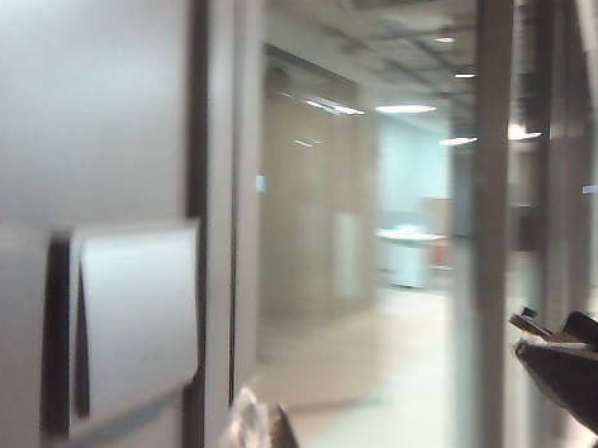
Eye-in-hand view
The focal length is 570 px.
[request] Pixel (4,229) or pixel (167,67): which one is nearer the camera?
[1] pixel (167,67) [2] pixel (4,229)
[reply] [2] pixel (4,229)
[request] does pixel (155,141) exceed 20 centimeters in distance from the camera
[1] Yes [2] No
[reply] [1] Yes
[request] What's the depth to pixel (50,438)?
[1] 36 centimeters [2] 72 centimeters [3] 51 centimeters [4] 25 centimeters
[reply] [4] 25 centimeters
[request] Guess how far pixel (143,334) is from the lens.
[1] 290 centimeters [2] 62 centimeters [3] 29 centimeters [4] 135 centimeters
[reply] [3] 29 centimeters
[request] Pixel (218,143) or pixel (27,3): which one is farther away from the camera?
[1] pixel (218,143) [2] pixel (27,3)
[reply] [1] pixel (218,143)
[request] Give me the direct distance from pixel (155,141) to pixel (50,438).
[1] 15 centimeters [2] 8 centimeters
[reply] [1] 15 centimeters
